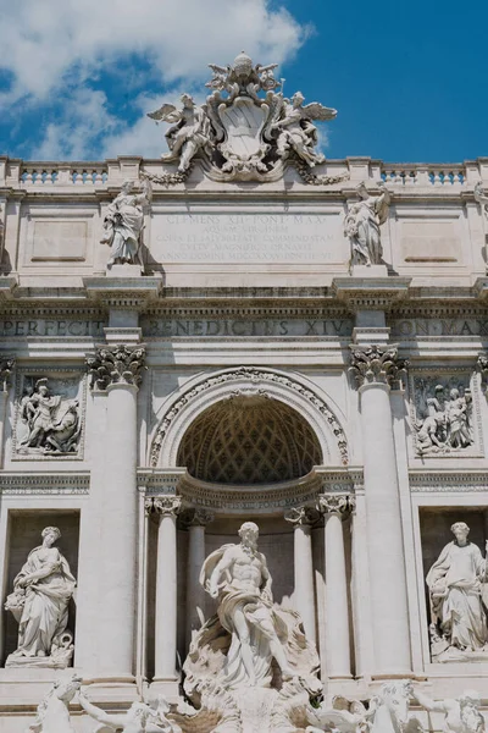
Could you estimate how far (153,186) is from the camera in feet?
78.2

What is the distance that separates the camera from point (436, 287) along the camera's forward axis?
22.7m

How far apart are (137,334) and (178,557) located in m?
4.50

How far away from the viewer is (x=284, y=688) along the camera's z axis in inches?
783

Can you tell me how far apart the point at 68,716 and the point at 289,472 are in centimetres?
739

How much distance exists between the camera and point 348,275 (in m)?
22.7

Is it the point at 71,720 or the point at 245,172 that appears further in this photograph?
the point at 245,172

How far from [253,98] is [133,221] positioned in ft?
13.9

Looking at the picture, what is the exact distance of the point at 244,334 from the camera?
22.7m

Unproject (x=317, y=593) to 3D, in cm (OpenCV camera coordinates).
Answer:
(144, 442, 2197)

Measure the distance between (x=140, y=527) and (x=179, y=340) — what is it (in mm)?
3878

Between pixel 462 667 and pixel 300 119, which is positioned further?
pixel 300 119

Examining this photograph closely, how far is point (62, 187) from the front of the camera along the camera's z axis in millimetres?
23906

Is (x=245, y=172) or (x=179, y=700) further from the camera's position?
(x=245, y=172)

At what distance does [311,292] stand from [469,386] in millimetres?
3701

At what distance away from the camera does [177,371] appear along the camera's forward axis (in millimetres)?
22359

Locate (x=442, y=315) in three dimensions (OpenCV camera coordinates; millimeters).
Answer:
(4039, -1032, 22906)

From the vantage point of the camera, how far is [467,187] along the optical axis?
24.3m

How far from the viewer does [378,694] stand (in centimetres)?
1800

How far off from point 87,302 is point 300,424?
16.1ft

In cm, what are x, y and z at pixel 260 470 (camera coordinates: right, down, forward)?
(34, 217, 2339)
